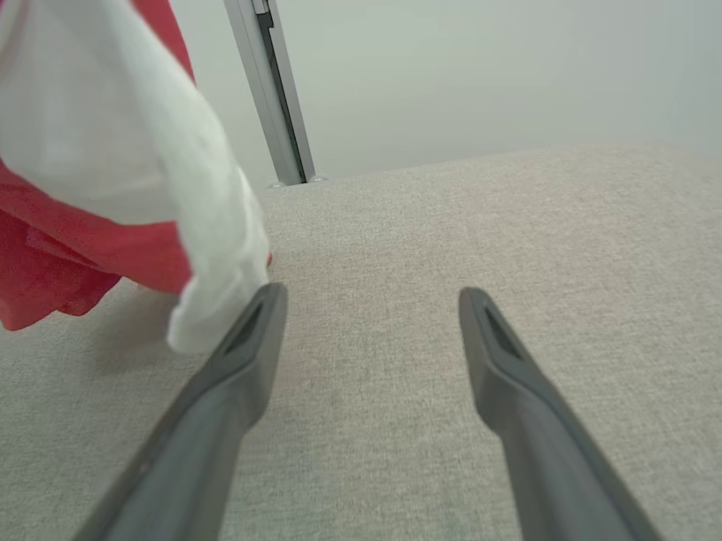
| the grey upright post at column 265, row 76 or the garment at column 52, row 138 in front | The garment. |
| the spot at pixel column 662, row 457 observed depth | 0.164 m. |
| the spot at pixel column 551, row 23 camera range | 0.593 m. |
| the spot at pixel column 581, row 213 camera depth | 0.306 m. |
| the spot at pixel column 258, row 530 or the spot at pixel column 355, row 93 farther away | The spot at pixel column 355, row 93. |
